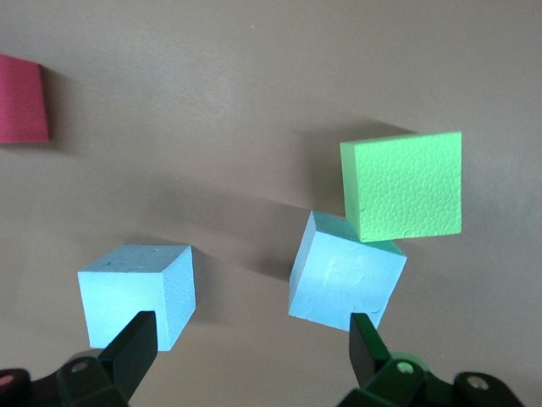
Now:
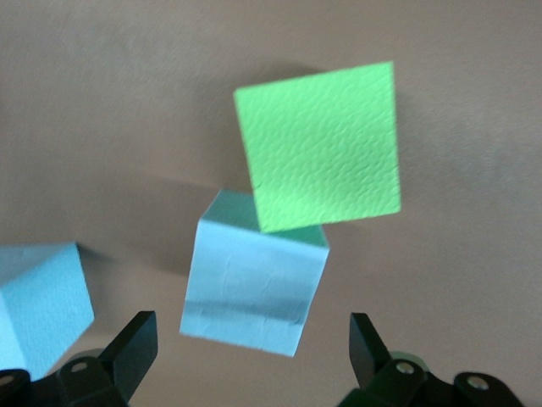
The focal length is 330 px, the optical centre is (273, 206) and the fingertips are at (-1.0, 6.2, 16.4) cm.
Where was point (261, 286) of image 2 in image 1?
[355, 281]
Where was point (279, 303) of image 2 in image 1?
[366, 296]
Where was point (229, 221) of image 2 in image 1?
[335, 233]
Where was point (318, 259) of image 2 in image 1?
[398, 264]
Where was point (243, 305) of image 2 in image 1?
[339, 296]
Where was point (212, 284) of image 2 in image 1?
[318, 278]
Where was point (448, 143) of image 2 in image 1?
[489, 185]
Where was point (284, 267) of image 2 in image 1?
[373, 268]
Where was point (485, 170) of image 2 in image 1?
[518, 207]
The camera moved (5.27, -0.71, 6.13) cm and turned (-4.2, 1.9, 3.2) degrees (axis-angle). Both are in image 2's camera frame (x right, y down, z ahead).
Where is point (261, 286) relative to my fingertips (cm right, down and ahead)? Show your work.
Same point in image 1: (355, 281)
Lens distortion: small
With the camera's turn undone = (355, 281) rotated by (4.2, -1.9, -3.2) degrees = (346, 251)
Disparity in x = 346 - 261 = 85 px
Pixels from centre = 346 - 273 = 73 px
Depth = (focal length · move right - pixels from centre · move ahead) / disparity = (330 · 5.27 - 73 · 6.13) / 85 = (1739.1 - 447.49) / 85 = 1291.61 / 85 = 15.2 cm
Right of the camera = (x - centre x) · depth / focal length = (261 - 273) · 15.2 / 330 = -0.6 cm
Down from the camera = (y - centre y) · depth / focal length = (286 - 206) · 15.2 / 330 = 3.7 cm
Offset = (right, down, depth) - fingertips = (-0.6, 3.7, 15.2) - (-1.0, 6.2, 16.4) = (0.4, -2.5, -1.2) cm
Between the fingers? no
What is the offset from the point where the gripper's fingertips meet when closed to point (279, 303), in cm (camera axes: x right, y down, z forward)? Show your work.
Same point in image 1: (366, 296)
Lens distortion: small
With the camera's turn undone = (366, 296) rotated by (4.2, -1.9, -3.2) degrees = (357, 265)
Disparity in x = 357 - 279 = 78 px
Pixels from centre = 357 - 273 = 84 px
Depth = (focal length · move right - pixels from centre · move ahead) / disparity = (330 · 5.27 - 84 · 6.13) / 78 = (1739.1 - 514.92) / 78 = 1224.18 / 78 = 15.7 cm
Right of the camera = (x - centre x) · depth / focal length = (279 - 273) · 15.7 / 330 = 0.3 cm
Down from the camera = (y - centre y) · depth / focal length = (303 - 206) · 15.7 / 330 = 4.6 cm
Offset = (right, down, depth) - fingertips = (0.3, 4.6, 15.7) - (-1.0, 6.2, 16.4) = (1.3, -1.6, -0.7) cm
Between the fingers? maybe
